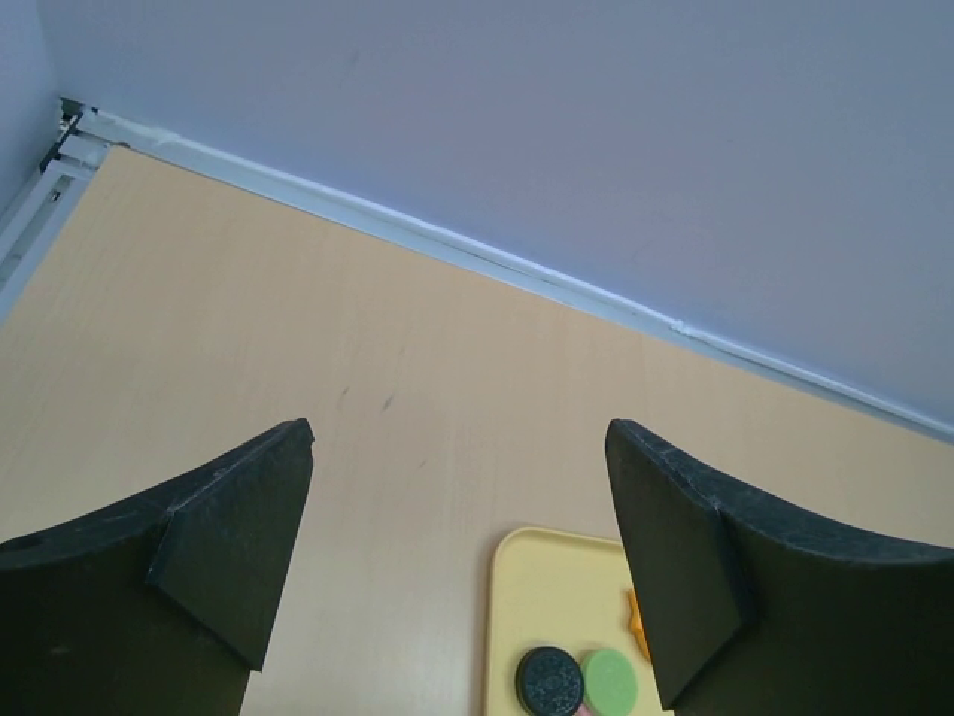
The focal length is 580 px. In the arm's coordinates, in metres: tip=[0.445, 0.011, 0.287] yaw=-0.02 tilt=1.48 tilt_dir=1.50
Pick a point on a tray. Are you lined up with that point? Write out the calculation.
Tray: at (544, 597)
Spot straight below the gripper: (292, 613)
Error right in the image ≈ 0.178 m
Error up in the image ≈ 0.022 m
Image right, in the arm's axes = (cos(yaw), sin(yaw)) = (cos(-0.02), sin(-0.02)) = (1.000, -0.020)
Image up, in the arm's axes = (-sin(yaw), cos(yaw)) = (0.020, 1.000)
Move = error right × image right + error up × image up = 0.178 × (1.000, -0.020) + 0.022 × (0.020, 1.000) = (0.178, 0.018) m
Goal = tip + move = (0.445, 0.011) + (0.178, 0.018) = (0.623, 0.029) m
Distance to move = √(0.178² + 0.018²) = 0.179 m
Lined up (within 0.02 m)? 0.179 ≥ 0.02, so no
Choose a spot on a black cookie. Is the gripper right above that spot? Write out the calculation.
Black cookie: at (547, 682)
Spot straight below the gripper: (292, 613)
Error right in the image ≈ 0.171 m
Error up in the image ≈ -0.035 m
Image right, in the arm's axes = (cos(yaw), sin(yaw)) = (cos(-0.02), sin(-0.02)) = (1.000, -0.020)
Image up, in the arm's axes = (-sin(yaw), cos(yaw)) = (0.020, 1.000)
Move = error right × image right + error up × image up = 0.171 × (1.000, -0.020) + (-0.035) × (0.020, 1.000) = (0.170, -0.038) m
Goal = tip + move = (0.445, 0.011) + (0.170, -0.038) = (0.615, -0.027) m
Distance to move = √(0.170² + (-0.038)²) = 0.174 m
Lined up (within 0.02 m)? 0.174 ≥ 0.02, so no
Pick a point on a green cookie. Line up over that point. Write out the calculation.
Green cookie: at (611, 682)
Spot straight below the gripper: (292, 613)
Error right in the image ≈ 0.224 m
Error up in the image ≈ -0.034 m
Image right, in the arm's axes = (cos(yaw), sin(yaw)) = (cos(-0.02), sin(-0.02)) = (1.000, -0.020)
Image up, in the arm's axes = (-sin(yaw), cos(yaw)) = (0.020, 1.000)
Move = error right × image right + error up × image up = 0.224 × (1.000, -0.020) + (-0.034) × (0.020, 1.000) = (0.223, -0.038) m
Goal = tip + move = (0.445, 0.011) + (0.223, -0.038) = (0.668, -0.027) m
Distance to move = √(0.223² + (-0.038)²) = 0.226 m
Lined up before moving (within 0.02 m)? 0.226 ≥ 0.02, so no
